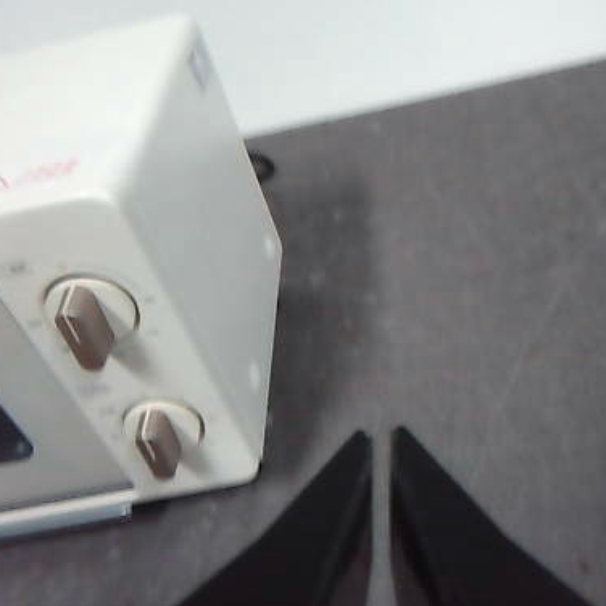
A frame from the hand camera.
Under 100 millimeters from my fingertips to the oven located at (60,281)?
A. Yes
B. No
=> B.
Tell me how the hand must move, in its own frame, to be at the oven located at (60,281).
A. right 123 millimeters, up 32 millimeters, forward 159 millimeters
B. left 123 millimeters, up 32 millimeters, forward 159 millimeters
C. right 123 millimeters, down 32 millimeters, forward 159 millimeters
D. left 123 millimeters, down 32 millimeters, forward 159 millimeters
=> D.
